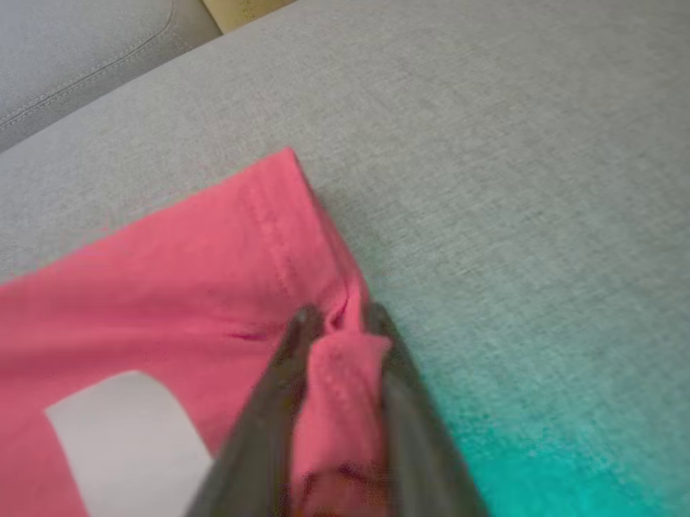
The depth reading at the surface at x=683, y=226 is 10 centimeters.
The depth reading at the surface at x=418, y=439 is 6 centimeters.
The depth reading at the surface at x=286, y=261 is 10 centimeters.
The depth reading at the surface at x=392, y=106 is 15 centimeters.
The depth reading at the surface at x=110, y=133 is 19 centimeters.
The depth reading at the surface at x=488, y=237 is 11 centimeters.
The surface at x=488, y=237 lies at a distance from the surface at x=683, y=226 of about 5 centimeters.
